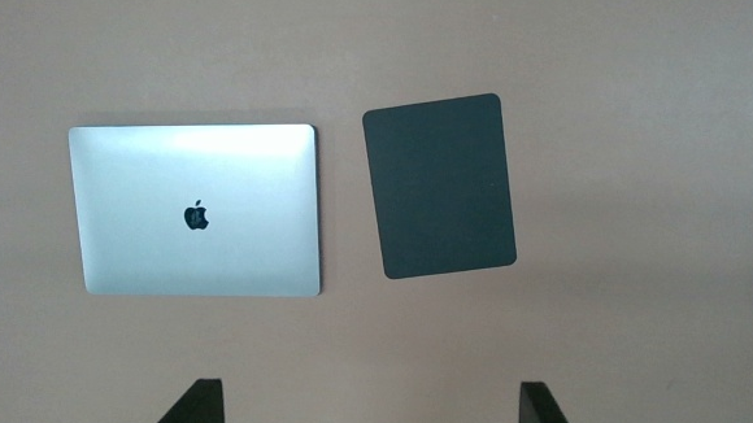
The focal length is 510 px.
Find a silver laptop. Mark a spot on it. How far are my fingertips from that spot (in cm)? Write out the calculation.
Where the fingertips would meet: at (371, 407), depth ≈ 16.4 cm
Silver laptop: at (195, 210), depth ≈ 61.8 cm
Ahead = object depth - fingertip depth = 61.8 - 16.4 = 45.4 cm
Right of the fingertips ≈ -24.5 cm
Down from the fingertips ≈ -7.0 cm
Straight-line distance = √(ahead² + right² + down²) = √(45.4² + (-24.5)² + (-7.0)²) = 52.1 cm
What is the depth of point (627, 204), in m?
0.606
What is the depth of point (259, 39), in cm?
59.1
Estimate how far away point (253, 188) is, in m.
0.611
